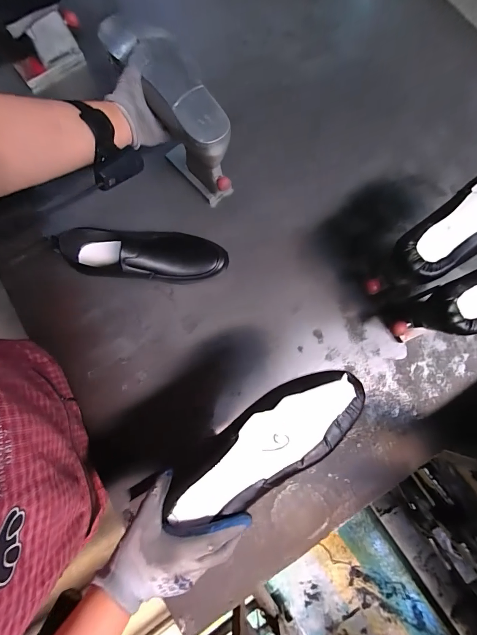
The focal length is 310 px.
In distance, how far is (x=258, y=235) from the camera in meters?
0.625

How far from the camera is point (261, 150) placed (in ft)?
2.279

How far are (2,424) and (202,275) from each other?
1.214 feet

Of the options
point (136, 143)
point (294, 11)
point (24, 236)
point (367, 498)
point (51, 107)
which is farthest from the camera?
point (294, 11)

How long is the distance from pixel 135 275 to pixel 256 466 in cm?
37.6

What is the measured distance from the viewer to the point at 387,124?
2.216 ft

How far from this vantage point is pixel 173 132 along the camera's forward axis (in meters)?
0.518

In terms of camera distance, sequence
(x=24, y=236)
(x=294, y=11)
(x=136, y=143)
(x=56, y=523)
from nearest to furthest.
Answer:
(x=56, y=523)
(x=136, y=143)
(x=24, y=236)
(x=294, y=11)

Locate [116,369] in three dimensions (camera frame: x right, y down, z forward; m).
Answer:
(-0.220, 0.094, 0.558)

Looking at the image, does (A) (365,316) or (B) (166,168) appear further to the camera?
(B) (166,168)

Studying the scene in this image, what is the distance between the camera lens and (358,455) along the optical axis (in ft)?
1.765

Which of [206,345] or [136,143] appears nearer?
[136,143]

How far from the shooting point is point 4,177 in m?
0.320

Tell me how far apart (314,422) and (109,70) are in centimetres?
86.4

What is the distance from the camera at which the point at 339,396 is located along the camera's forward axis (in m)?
0.378

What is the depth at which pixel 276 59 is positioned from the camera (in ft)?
2.442

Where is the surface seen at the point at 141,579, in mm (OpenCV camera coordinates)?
(-100, 271, 321)

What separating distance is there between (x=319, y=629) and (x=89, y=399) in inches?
48.14

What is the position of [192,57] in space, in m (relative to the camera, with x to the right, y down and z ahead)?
(-0.107, -0.599, 0.716)

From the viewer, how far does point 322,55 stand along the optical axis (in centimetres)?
75.3

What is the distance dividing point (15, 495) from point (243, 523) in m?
0.233

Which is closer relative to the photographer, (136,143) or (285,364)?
(136,143)

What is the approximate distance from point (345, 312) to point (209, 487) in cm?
38.7
